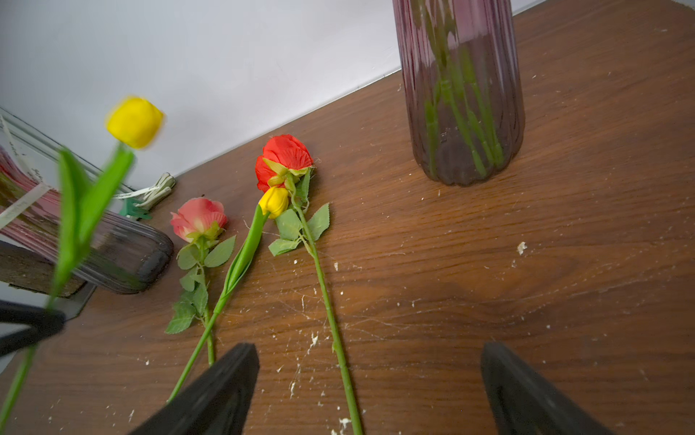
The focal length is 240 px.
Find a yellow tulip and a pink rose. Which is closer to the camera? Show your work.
Yellow tulip: at (273, 203), depth ≈ 33.2 cm
Pink rose: at (201, 212), depth ≈ 36.9 cm
Depths: 33.2 < 36.9
Closer: yellow tulip
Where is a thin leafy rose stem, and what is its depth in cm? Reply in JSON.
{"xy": [307, 239], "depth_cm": 28.8}
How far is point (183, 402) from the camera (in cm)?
6.8
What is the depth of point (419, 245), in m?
0.229
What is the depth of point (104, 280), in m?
0.365
